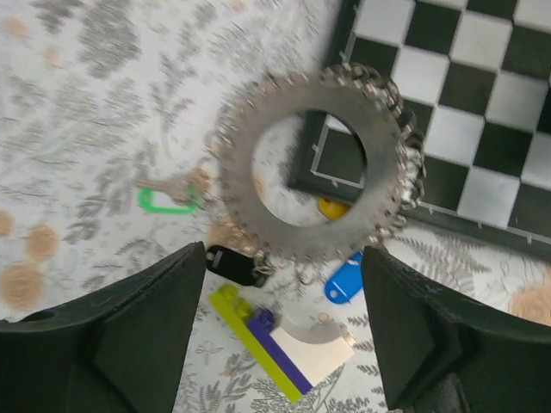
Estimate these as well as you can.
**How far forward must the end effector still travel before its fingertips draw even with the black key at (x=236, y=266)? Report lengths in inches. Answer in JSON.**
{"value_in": 2.8}

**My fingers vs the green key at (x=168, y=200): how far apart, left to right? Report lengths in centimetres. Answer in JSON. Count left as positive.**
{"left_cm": 9.3}

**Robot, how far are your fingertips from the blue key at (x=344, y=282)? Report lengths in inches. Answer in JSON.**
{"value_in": 5.8}

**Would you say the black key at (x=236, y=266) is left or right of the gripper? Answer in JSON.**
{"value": "left"}

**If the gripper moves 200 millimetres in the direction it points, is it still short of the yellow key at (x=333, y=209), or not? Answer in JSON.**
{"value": false}

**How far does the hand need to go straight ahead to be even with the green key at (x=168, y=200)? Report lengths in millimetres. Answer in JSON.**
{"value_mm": 116}

